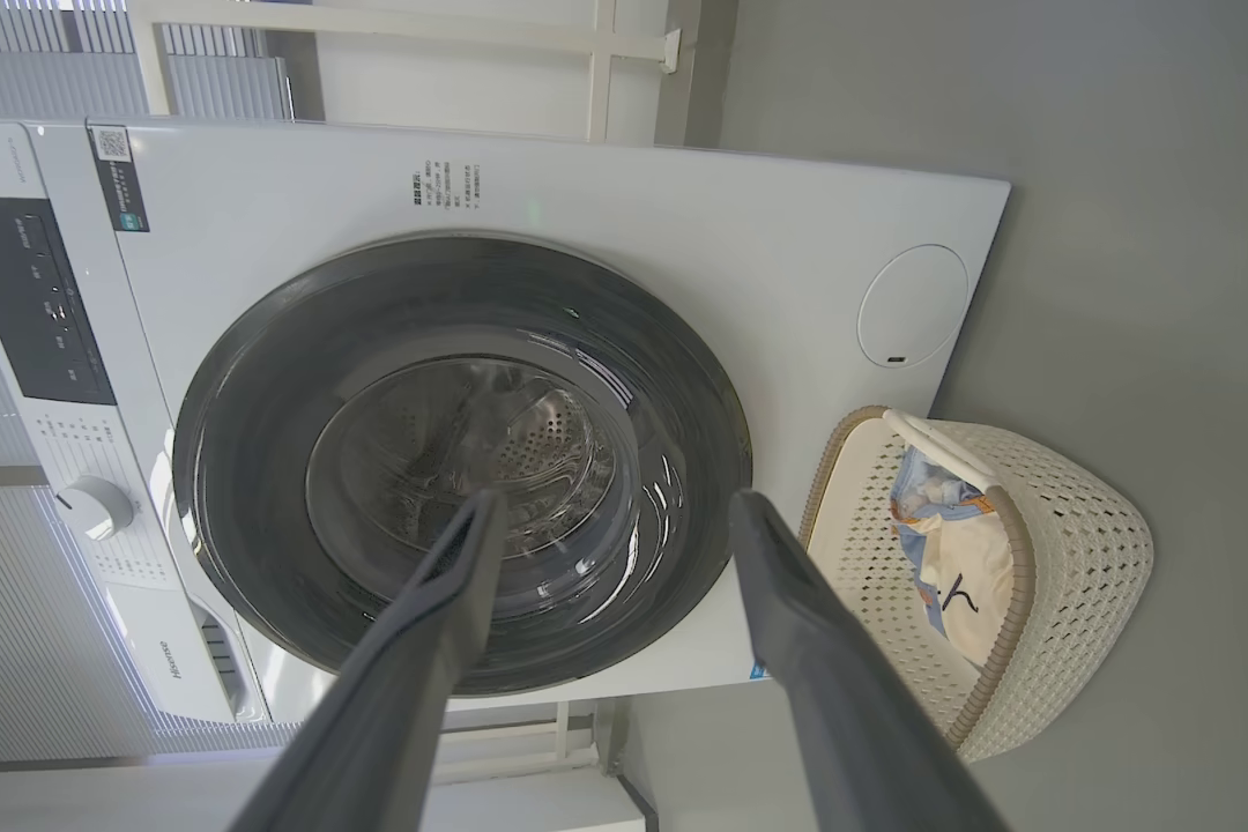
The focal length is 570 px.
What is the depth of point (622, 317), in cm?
39.5
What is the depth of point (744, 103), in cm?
94.0
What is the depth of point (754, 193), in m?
0.411
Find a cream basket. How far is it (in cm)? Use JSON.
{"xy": [1075, 527], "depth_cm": 34.3}
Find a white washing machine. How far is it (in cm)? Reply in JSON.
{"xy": [340, 321], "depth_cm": 36.8}
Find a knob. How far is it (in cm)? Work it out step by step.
Location: (94, 506)
Opposite edges: (76, 481), (113, 534)
Size in the image = sqrt((113 - 76)**2 + (534 - 481)**2) = 65 px
Real size ~ 5.2 cm
Distance from the camera = focal length * real size / size in the image = 570 * 5.2 / 65 = 45.6 cm
